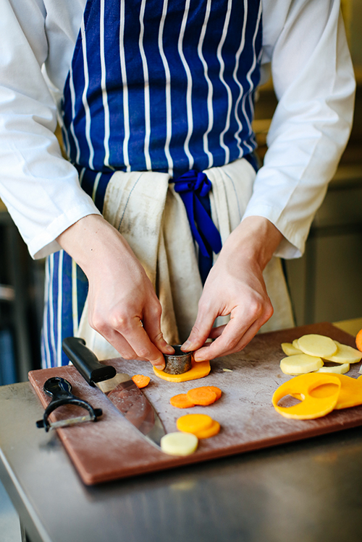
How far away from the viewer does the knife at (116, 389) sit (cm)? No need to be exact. 107 cm
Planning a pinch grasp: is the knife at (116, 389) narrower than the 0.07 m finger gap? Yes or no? yes
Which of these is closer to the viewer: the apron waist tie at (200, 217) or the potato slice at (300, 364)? the potato slice
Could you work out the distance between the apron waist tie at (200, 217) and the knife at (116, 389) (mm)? 381 mm
